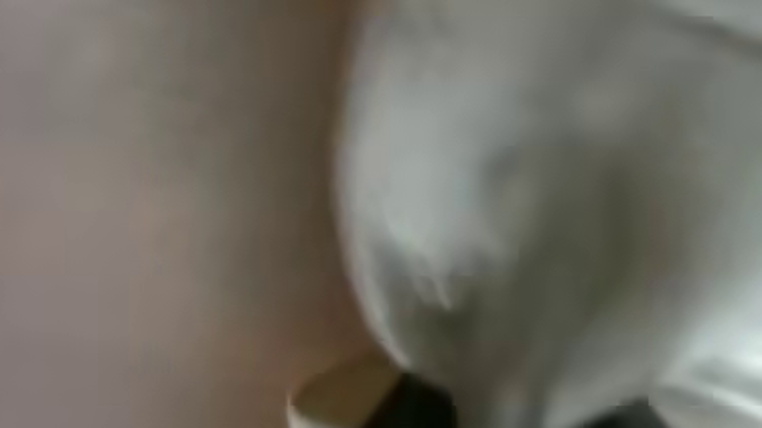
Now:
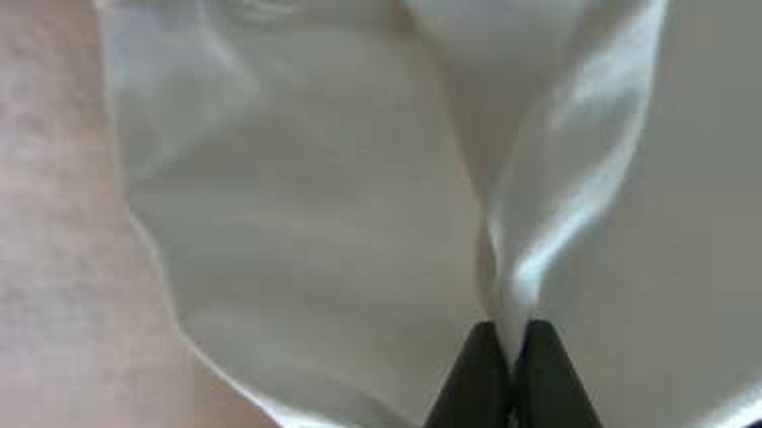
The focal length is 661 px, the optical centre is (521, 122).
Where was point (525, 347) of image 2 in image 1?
on the gripper
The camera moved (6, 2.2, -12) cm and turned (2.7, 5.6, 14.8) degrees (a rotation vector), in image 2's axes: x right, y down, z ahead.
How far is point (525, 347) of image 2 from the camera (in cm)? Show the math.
Same point in image 1: it moves with the camera, so can't triangulate
Depth by eye ≈ 8.3 cm
